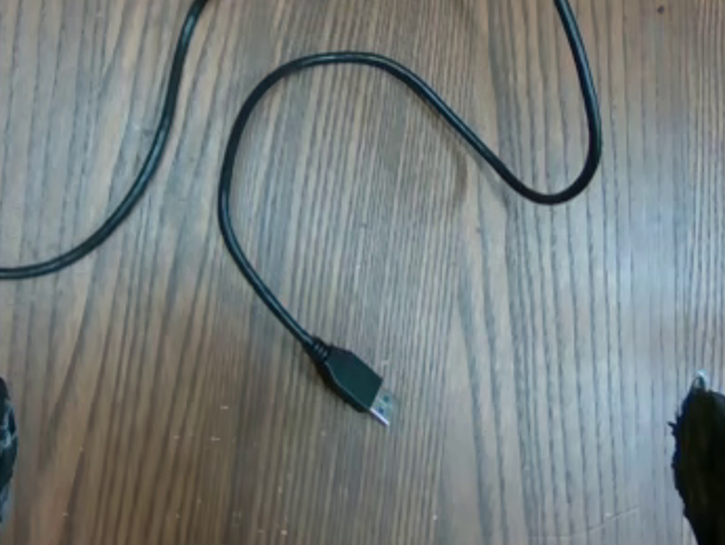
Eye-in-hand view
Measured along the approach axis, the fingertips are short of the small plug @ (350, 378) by 143 millimetres.
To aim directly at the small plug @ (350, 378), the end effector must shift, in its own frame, down.
